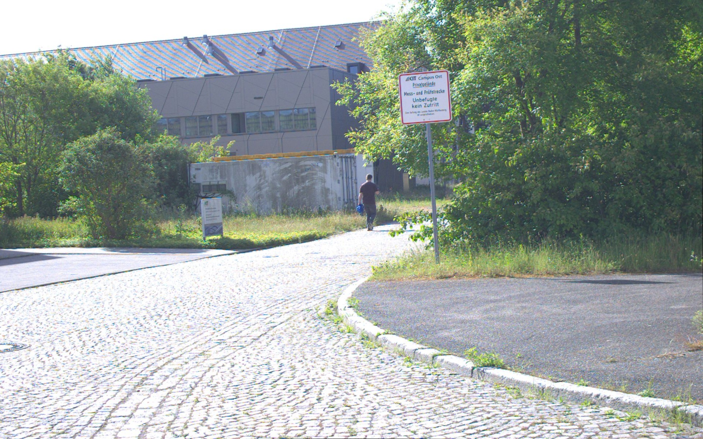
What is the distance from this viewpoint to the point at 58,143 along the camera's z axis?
164 feet

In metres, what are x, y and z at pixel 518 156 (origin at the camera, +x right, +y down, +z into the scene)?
(2.63, -0.90, 19.44)

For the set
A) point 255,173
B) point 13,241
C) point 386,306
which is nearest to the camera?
point 386,306

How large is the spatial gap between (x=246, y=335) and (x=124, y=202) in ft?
70.7

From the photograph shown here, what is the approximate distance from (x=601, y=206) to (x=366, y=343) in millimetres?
8817

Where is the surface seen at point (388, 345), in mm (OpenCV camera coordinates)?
(358, 1178, 11381)

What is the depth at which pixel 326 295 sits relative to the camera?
17.0m

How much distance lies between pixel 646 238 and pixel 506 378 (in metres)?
9.38

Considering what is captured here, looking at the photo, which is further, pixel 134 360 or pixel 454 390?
pixel 134 360

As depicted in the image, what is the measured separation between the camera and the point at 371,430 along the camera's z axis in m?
7.79

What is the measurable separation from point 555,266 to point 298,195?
30.4 metres

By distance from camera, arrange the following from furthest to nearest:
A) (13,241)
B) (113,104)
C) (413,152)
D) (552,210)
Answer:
(113,104), (13,241), (413,152), (552,210)

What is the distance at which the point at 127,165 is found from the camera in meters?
33.7

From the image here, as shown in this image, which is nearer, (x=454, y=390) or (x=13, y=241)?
(x=454, y=390)

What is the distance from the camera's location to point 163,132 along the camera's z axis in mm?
53278

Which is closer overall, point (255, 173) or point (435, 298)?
point (435, 298)

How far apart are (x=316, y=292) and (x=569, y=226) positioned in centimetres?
402

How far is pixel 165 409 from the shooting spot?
8933 mm

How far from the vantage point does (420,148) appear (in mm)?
20860

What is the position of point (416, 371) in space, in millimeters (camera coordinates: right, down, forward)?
(535, 1235, 9930)

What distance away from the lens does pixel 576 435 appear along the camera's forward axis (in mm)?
7234

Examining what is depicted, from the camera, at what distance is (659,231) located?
1886cm

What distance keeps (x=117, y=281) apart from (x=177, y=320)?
7229mm
